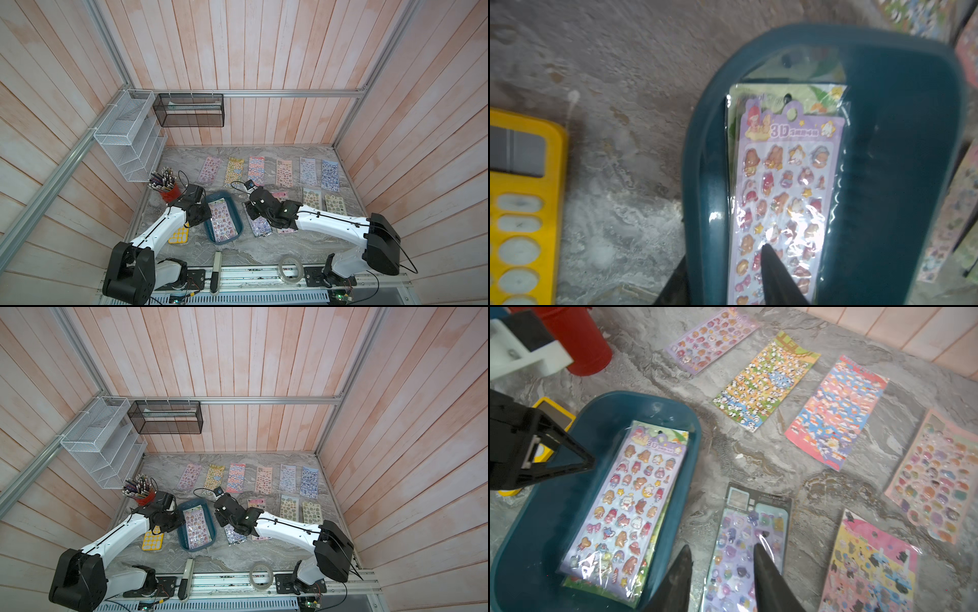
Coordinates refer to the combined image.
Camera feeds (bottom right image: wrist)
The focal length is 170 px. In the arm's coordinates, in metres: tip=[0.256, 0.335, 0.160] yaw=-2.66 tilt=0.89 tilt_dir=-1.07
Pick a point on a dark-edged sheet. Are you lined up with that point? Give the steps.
Dark-edged sheet: pixel (754, 512)
Going straight down, the gripper lands at: (727, 546)
Offset right in the picture ~ 0.037 m
Offset up in the picture ~ 0.040 m
Picture right, in the arm's axes = (cos(yaw), sin(yaw)) = (cos(-2.66), sin(-2.66)) = (-0.886, -0.463)
Picture up, in the arm's axes = (-sin(yaw), cos(yaw)) = (0.463, -0.886)
Move = offset right * picture right + offset up * picture up = 0.037 * (-0.886, -0.463) + 0.040 * (0.463, -0.886) = (-0.014, -0.053) m
New position = tip + move = (0.256, 0.335) + (-0.014, -0.053) = (0.242, 0.282) m
Distance to move = sqrt((-0.014)**2 + (-0.053)**2) = 0.055 m
Lined up (within 0.02 m)? 0.055 >= 0.02, so no
